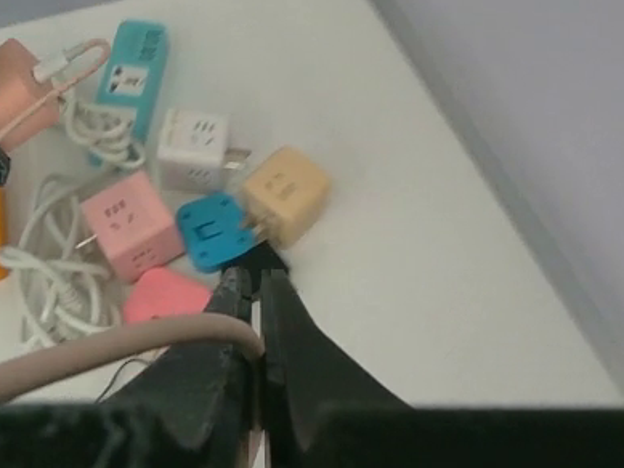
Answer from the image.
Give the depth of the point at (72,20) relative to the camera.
69.3 centimetres, roughly.

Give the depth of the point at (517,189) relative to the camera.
64.4 centimetres, roughly.

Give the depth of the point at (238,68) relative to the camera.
67.9 centimetres, roughly.

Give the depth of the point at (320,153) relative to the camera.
64.0 centimetres, roughly.

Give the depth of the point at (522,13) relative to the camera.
57.4 centimetres, roughly.

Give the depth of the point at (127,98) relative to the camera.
61.2 centimetres, roughly.

